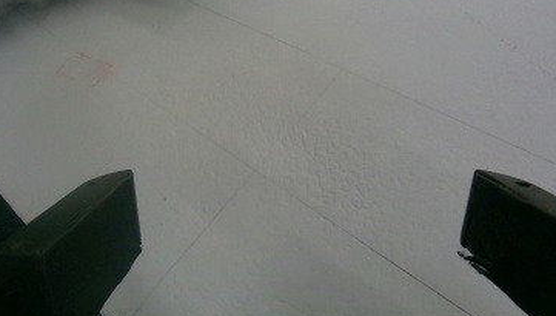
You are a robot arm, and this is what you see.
Prompt: Depth to the surface at <536, 302>, please. Use centimeters.
Response: Its depth is about 7.4 cm.

Prompt: The surface at <325, 153> is how far from the camera (centimeters)?
Response: 19.7 cm, roughly.

Prompt: Measure how far the surface at <536, 302> and the surface at <68, 162> are from each other. Use centimeters.
Response: About 24.3 cm apart.

Prompt: Which lies at a shorter distance from the camera: the surface at <100, 25> or the surface at <525, 48>?
Response: the surface at <525, 48>

Prompt: Can you measure the surface at <250, 164> to the surface at <525, 48> (centimeters)?
Response: About 19.0 cm, straight-line.

Prompt: Which is farther away in this picture, the surface at <318, 250> or the surface at <68, 162>?
Response: The surface at <68, 162> is deeper.

Prompt: Give an estimate of the distance between the surface at <318, 250> and the surface at <100, 25>. Use centimeters.
Response: The distance is about 26.1 cm.

